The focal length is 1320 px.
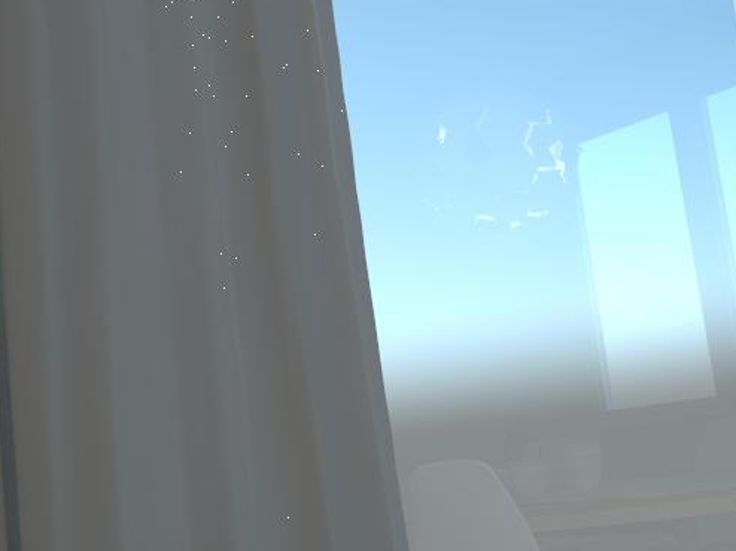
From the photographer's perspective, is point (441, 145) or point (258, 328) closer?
point (258, 328)

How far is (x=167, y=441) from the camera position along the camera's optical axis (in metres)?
1.13

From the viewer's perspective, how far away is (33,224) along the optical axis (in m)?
1.09

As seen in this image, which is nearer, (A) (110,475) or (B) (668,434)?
(A) (110,475)

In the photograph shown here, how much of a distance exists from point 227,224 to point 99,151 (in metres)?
0.15

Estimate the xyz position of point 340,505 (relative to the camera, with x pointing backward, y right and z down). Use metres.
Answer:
(-1.25, -0.02, 0.21)

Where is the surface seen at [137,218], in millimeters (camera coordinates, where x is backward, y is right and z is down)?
(-1151, -197, -50)

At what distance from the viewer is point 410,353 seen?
153 centimetres

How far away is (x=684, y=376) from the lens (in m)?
1.77

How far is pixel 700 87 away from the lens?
74.6 inches

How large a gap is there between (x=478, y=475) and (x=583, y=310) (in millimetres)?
271

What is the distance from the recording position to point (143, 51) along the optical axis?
1.20m

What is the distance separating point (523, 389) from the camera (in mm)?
1611

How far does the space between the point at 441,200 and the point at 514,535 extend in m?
0.40

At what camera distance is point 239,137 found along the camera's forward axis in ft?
4.03

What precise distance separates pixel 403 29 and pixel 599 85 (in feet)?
1.08

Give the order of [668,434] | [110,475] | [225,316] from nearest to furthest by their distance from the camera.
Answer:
[110,475] → [225,316] → [668,434]

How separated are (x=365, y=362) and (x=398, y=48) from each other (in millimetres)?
444

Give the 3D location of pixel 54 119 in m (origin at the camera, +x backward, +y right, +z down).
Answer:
(-1.12, -0.26, -0.13)

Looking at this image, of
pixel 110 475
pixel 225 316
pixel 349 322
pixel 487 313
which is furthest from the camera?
pixel 487 313

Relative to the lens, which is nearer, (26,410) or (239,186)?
(26,410)

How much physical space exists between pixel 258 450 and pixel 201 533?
88 millimetres

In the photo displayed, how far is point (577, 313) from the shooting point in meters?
1.68
